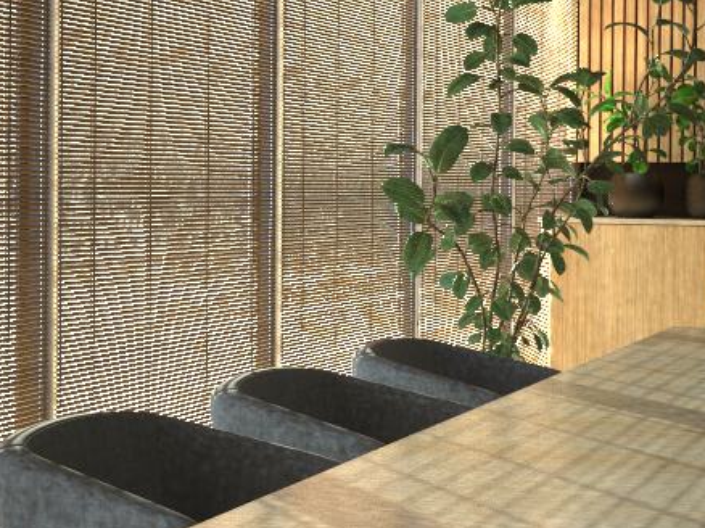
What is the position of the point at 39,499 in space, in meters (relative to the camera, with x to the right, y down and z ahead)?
(-0.63, 0.47, 2.94)

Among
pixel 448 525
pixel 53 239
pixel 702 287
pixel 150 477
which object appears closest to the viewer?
pixel 448 525

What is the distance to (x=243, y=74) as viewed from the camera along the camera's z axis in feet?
18.8

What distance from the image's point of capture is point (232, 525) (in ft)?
7.63

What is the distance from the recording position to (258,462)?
3.40m

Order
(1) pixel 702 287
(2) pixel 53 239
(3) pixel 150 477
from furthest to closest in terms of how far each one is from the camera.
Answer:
(1) pixel 702 287
(2) pixel 53 239
(3) pixel 150 477

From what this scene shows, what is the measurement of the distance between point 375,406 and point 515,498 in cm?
174

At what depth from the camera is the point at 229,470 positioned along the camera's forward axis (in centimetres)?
342

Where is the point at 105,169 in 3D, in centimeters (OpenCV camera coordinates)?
(-80, -31, 466)

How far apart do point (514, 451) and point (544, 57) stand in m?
6.27

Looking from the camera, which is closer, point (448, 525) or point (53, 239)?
point (448, 525)

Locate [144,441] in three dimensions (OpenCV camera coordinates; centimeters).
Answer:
(-49, 42, 345)

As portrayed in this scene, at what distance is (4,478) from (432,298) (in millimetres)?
4445

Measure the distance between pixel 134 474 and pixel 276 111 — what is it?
8.48 feet

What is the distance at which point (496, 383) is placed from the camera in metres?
5.04

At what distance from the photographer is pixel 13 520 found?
2.99 m

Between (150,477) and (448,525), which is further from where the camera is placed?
(150,477)

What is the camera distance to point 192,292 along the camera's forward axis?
5174 millimetres

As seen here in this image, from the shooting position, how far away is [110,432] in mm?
3379

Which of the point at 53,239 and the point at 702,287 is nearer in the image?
the point at 53,239

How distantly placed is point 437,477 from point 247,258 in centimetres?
292

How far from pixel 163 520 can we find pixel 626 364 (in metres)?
2.00

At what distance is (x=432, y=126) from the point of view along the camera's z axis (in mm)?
7221
